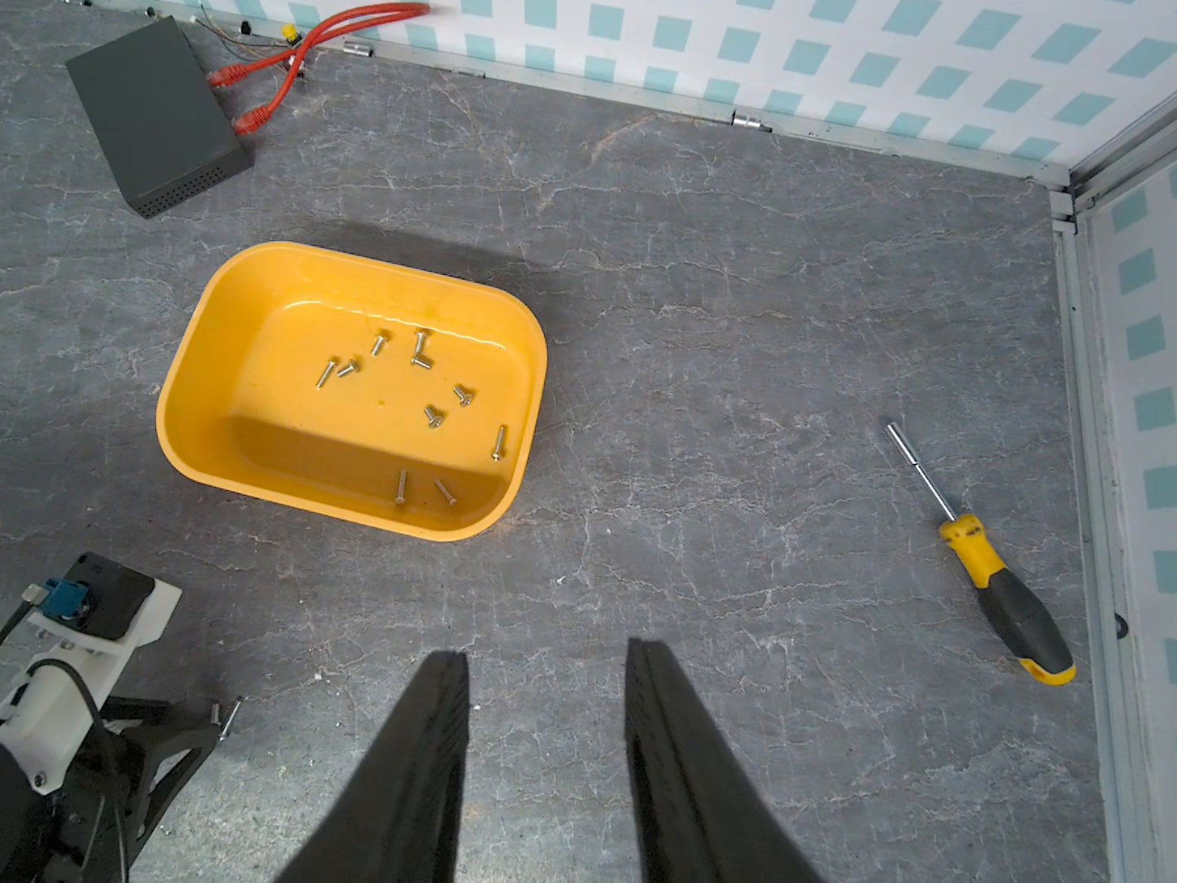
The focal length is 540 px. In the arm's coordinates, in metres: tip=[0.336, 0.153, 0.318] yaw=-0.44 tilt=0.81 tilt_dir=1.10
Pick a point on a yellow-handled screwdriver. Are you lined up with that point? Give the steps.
Yellow-handled screwdriver: at (1001, 585)
Spot straight below the gripper: (537, 620)
Offset right in the image ≈ 0.318 m
Offset up in the image ≈ 0.024 m
Image right, in the arm's axes = (cos(yaw), sin(yaw)) = (cos(-0.44), sin(-0.44)) = (0.905, -0.426)
Image up, in the arm's axes = (-sin(yaw), cos(yaw)) = (0.426, 0.905)
Move = offset right × image right + offset up × image up = 0.318 × (0.905, -0.426) + 0.024 × (0.426, 0.905) = (0.298, -0.114) m
New position = tip + move = (0.336, 0.153) + (0.298, -0.114) = (0.634, 0.039) m
Length of the move = √(0.298² + (-0.114)²) = 0.319 m
Lined up (within 0.02 m)? 0.319 ≥ 0.02, so no
